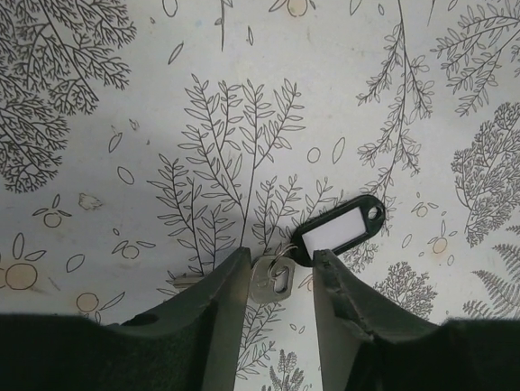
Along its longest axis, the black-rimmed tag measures 4.9cm.
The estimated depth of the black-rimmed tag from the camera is 15.9cm.
